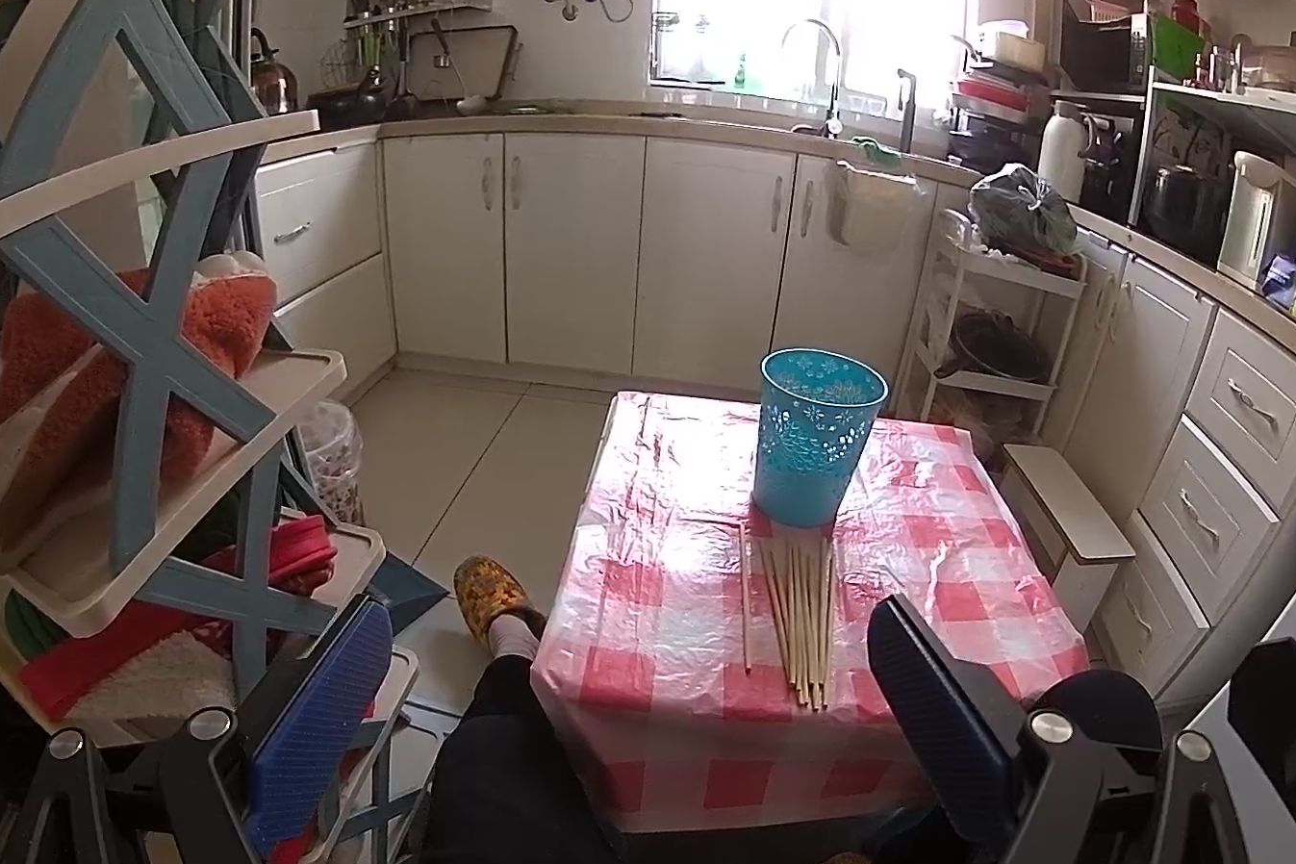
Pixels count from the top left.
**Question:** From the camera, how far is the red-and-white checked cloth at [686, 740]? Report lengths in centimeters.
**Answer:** 42.8 cm

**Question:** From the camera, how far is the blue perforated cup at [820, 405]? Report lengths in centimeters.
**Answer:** 53.6 cm

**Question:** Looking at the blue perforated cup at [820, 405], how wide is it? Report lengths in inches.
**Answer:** 4.3 in

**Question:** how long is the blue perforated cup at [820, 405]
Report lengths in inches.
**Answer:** 7.7 in

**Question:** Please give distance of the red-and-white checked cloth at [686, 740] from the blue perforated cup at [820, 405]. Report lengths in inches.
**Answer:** 12.7 in

